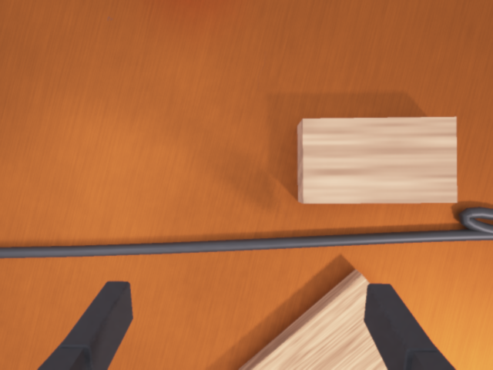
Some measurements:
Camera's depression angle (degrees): 89 degrees
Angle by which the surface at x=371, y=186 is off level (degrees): 0 degrees
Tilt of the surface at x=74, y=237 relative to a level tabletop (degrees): 0 degrees
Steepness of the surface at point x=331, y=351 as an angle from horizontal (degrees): 0 degrees
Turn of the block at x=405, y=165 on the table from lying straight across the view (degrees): 0 degrees
